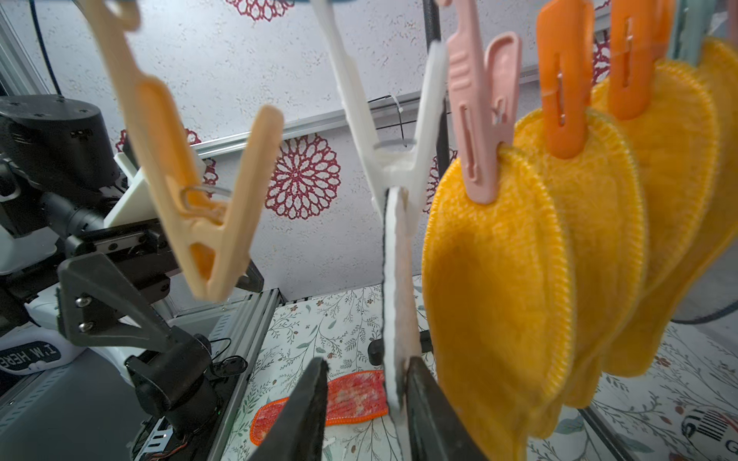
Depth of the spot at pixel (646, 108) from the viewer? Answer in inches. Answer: About 4.7 inches
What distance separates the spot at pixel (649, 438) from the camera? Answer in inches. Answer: About 11.3 inches
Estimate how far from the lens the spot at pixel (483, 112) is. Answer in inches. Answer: About 3.8 inches
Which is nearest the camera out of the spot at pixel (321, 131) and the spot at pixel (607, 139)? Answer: The spot at pixel (607, 139)
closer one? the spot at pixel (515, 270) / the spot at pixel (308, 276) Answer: The spot at pixel (515, 270)
